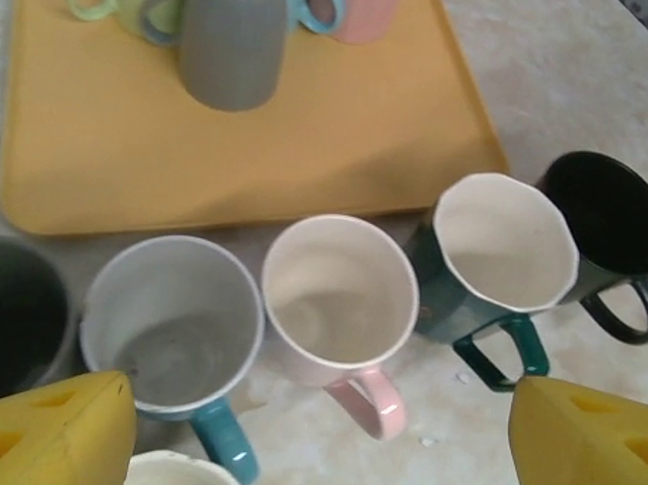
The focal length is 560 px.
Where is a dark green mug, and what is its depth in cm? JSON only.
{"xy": [494, 257], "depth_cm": 36.1}
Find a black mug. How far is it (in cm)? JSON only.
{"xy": [615, 214], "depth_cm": 38.1}
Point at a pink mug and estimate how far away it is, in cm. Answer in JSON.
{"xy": [338, 284], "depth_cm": 33.9}
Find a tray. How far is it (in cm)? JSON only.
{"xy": [367, 129], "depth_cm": 46.4}
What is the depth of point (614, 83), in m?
0.57
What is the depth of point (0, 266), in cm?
25.9
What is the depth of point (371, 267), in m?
0.32
